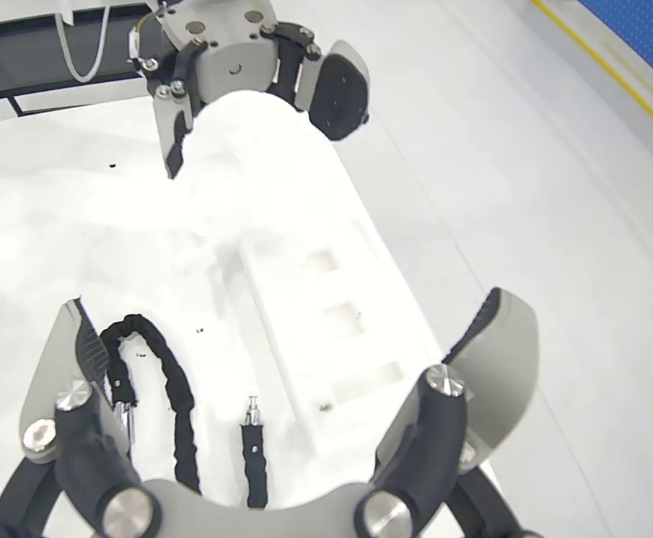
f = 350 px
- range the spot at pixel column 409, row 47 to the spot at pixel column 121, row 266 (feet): 7
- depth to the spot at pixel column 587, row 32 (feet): 8
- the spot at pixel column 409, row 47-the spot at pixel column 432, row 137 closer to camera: spot at pixel column 432, row 137
